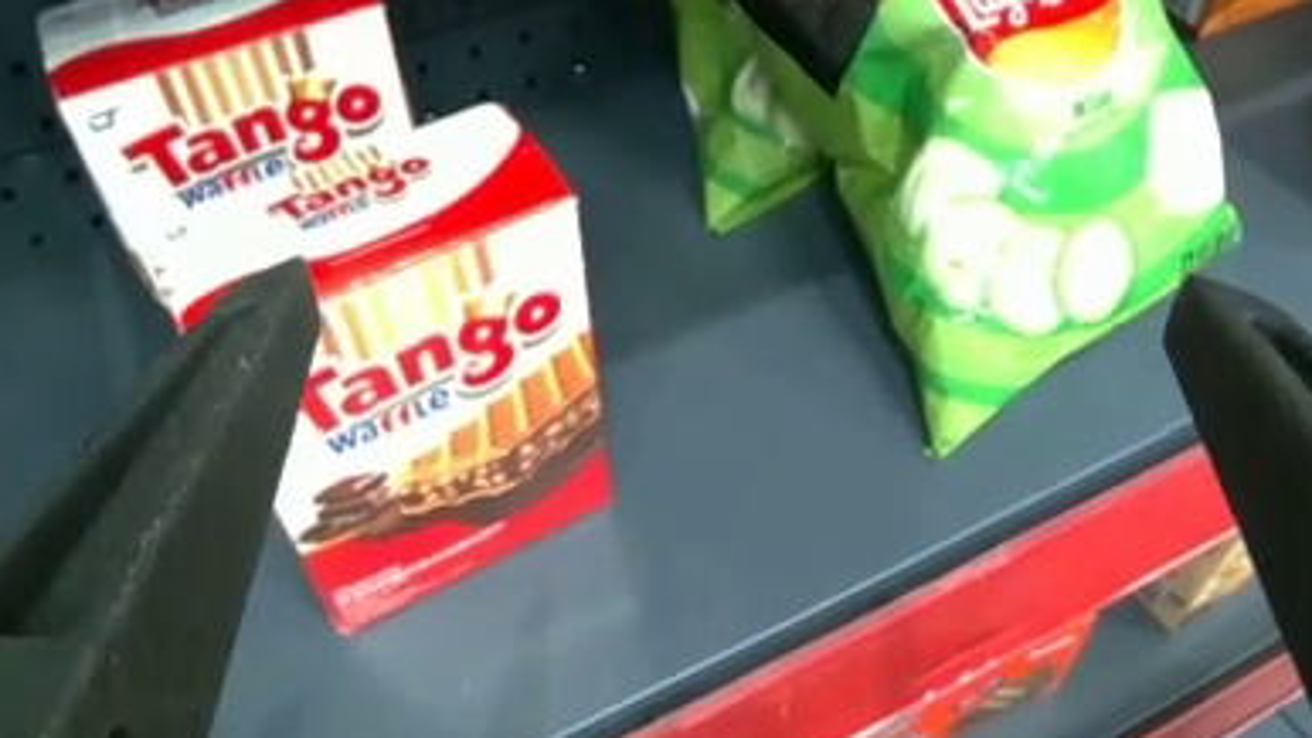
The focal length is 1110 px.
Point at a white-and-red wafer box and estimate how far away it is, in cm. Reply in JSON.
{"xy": [446, 460], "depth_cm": 31.4}
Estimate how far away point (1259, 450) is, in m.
0.10
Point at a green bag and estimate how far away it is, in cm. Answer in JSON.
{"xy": [973, 59], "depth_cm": 35.2}
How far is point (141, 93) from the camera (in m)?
0.32
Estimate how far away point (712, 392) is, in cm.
41.0
